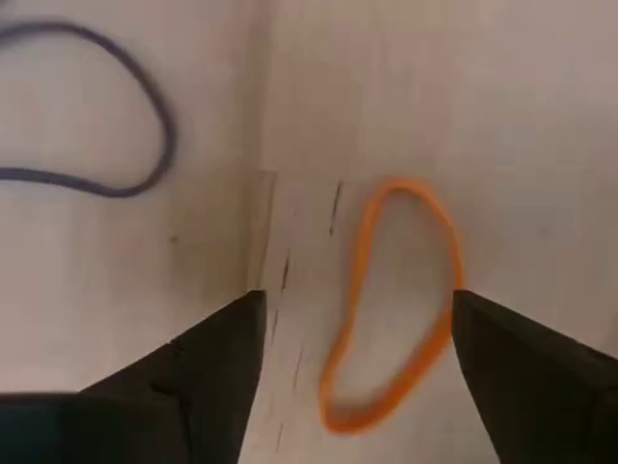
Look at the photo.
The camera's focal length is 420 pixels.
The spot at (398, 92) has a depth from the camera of 98 mm.
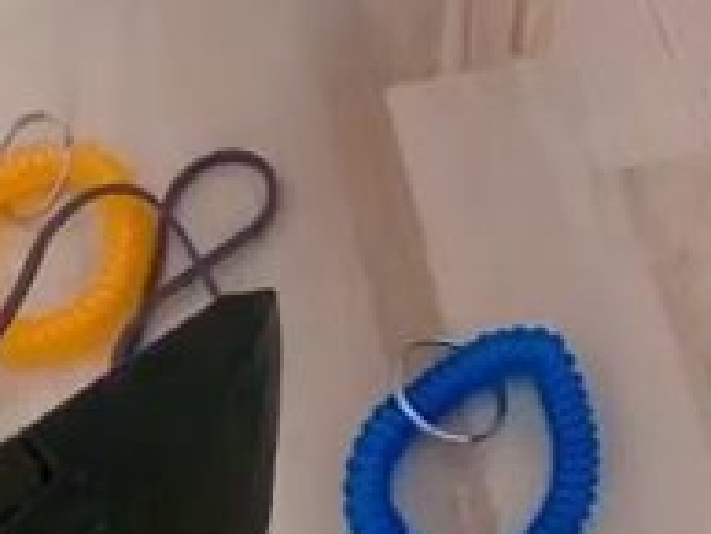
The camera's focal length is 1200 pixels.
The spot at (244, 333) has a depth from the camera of 96 mm.
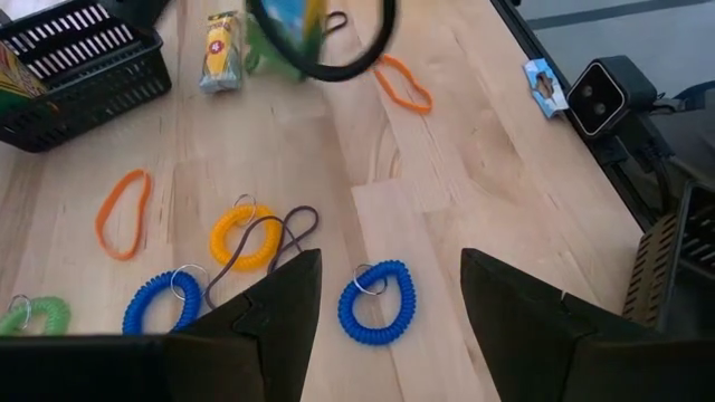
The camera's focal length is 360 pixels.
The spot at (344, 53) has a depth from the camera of 356 mm.
